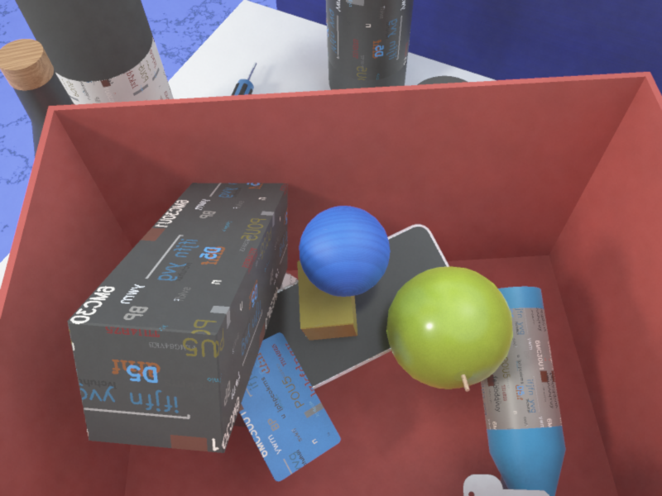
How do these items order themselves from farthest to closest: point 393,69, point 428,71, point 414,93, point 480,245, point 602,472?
point 428,71, point 393,69, point 480,245, point 602,472, point 414,93

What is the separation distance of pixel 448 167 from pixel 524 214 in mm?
99

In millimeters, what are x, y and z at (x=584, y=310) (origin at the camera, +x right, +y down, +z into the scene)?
(207, 51, 494)

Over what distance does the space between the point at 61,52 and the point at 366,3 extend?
270mm

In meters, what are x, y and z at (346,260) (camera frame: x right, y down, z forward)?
(0.009, 0.007, 0.352)

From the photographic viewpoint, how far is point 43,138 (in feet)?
1.202

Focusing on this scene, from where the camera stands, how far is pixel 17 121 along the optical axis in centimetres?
196.9

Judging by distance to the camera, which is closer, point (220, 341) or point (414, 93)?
point (220, 341)

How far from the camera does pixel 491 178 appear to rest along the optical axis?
0.463m

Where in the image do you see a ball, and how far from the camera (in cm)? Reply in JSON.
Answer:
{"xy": [344, 251], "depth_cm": 35.2}

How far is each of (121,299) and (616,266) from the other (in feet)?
1.110

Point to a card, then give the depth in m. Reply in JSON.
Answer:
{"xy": [285, 411], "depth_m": 0.408}

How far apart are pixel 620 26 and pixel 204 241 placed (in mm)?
558

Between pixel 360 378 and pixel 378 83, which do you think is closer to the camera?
pixel 360 378

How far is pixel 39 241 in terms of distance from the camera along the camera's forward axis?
13.74 inches

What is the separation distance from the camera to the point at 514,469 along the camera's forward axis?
0.400 metres

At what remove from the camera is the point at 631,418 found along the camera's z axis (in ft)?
1.399

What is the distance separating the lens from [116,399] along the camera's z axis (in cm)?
29.1

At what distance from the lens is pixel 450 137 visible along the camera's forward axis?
42.0 centimetres
